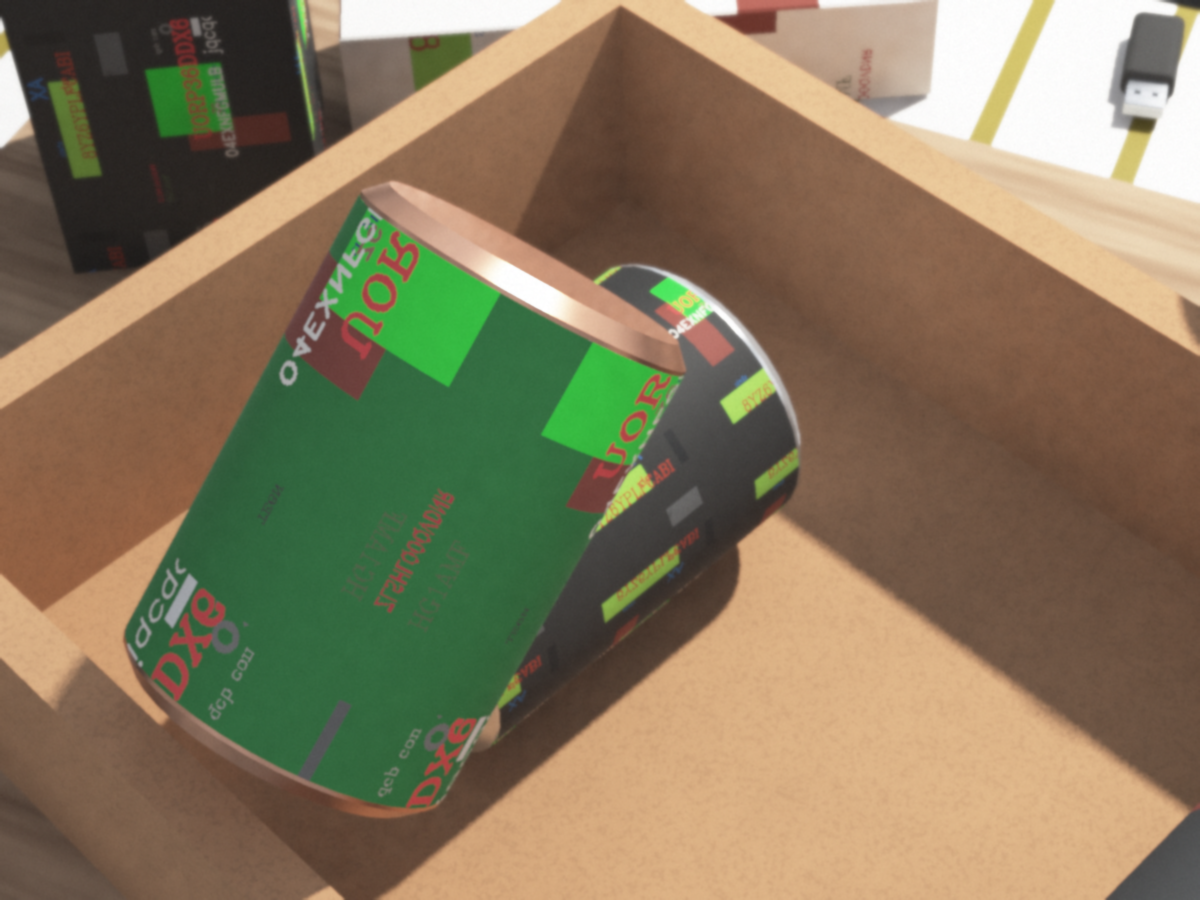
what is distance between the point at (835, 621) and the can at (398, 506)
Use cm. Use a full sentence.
Measured point to point, the point at (835, 621) and the can at (398, 506) are 18.2 centimetres apart.
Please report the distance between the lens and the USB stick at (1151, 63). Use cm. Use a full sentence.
The distance from the camera to the USB stick at (1151, 63) is 71.6 centimetres.
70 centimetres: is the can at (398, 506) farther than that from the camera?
No
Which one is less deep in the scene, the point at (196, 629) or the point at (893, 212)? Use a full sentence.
Between the point at (196, 629) and the point at (893, 212), the one that comes first in depth is the point at (196, 629).
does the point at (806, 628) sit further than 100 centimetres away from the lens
No
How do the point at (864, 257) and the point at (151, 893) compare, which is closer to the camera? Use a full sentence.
The point at (864, 257) and the point at (151, 893) differ in depth, and the closer of them is the point at (151, 893).
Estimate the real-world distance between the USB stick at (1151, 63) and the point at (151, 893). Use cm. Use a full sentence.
The direct distance between the USB stick at (1151, 63) and the point at (151, 893) works out to 39.4 centimetres.
